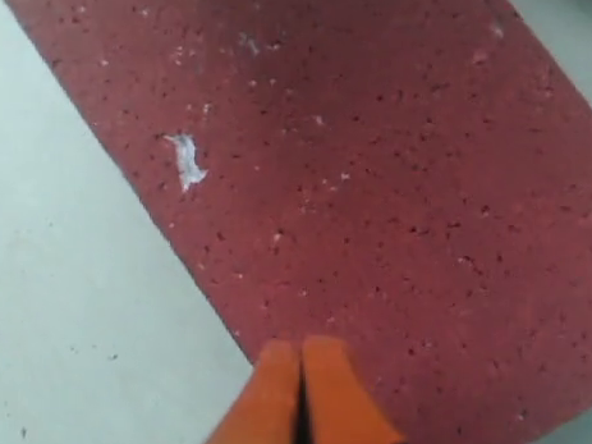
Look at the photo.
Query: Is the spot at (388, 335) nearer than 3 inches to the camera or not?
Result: No.
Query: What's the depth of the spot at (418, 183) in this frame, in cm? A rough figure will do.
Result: Approximately 17 centimeters.
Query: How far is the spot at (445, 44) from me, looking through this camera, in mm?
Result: Looks like 169 millimeters.
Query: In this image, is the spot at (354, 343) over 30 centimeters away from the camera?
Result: No.
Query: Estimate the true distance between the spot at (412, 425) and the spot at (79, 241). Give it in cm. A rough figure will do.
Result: About 15 centimeters.
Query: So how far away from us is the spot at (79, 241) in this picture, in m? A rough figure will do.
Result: Depth: 0.25 meters.
